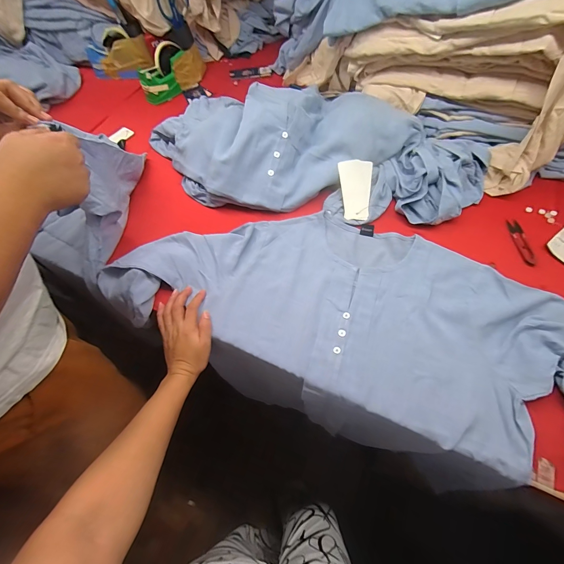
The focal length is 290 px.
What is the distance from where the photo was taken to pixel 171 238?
0.569 m

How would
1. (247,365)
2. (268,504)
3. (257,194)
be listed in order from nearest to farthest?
(257,194) < (247,365) < (268,504)

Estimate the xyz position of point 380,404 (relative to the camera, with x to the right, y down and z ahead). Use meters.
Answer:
(0.142, 0.176, 0.423)

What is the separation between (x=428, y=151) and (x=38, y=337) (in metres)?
0.741

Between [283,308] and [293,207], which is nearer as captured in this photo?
[283,308]

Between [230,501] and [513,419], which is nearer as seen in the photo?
[513,419]

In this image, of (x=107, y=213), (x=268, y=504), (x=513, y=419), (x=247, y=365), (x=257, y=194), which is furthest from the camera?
(x=268, y=504)

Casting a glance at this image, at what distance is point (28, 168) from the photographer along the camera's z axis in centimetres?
33.5

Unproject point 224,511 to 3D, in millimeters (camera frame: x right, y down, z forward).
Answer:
(-200, 797, 1017)

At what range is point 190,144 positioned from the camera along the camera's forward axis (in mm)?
628

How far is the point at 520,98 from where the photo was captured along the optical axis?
537mm

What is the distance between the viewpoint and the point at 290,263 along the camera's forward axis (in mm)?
542

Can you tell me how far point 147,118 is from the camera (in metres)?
0.802

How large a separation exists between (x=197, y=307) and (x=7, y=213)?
10.54 inches

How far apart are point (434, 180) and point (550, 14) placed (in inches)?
10.11

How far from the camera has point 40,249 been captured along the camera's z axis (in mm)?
586

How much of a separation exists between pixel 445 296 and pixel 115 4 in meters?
1.042

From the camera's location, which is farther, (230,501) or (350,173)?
(230,501)

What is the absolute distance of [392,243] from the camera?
54.8cm

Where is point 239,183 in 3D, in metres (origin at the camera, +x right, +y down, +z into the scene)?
(-0.083, -0.194, 0.580)

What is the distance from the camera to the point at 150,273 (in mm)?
518

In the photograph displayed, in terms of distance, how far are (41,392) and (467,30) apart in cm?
89.7

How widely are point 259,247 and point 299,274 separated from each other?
9.5 centimetres
